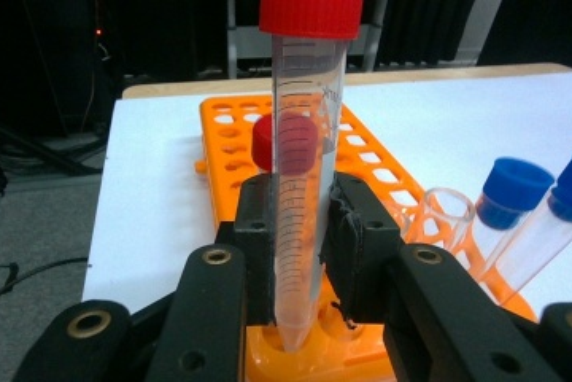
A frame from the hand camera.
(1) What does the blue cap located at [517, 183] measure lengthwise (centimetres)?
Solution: 2.3
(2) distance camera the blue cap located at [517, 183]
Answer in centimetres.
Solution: 10.1
